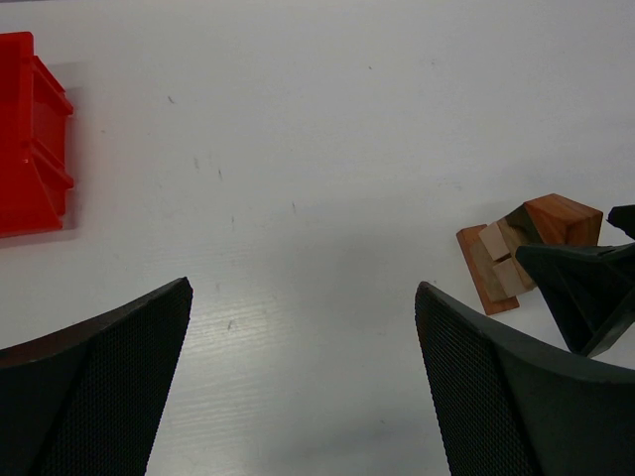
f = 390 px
Operator: I want to know how far the surface at 234,353 is from the camera. Answer in a sentence.
Robot: Measured from the camera, the surface at 234,353 is 356 mm away.
Operator: distance the surface at 254,123 and the surface at 46,27
Answer in a sentence.
Robot: The surface at 254,123 and the surface at 46,27 are 281 mm apart.
Operator: From the camera, how far is the surface at 406,19? Answer in a sentence.
Robot: The camera is separated from the surface at 406,19 by 502 mm.
Operator: What distance is the surface at 422,178 from the camera at? Answer in a sentence.
Robot: The z-distance from the camera to the surface at 422,178 is 428 mm.
Operator: I'd like the distance from the camera to the surface at 254,123. Answer in a sentence.
Robot: Along the camera's viewing axis, the surface at 254,123 is 436 mm out.
Operator: distance from camera to the surface at 46,27? Answer in a sentence.
Robot: The photo places the surface at 46,27 at a depth of 457 mm.
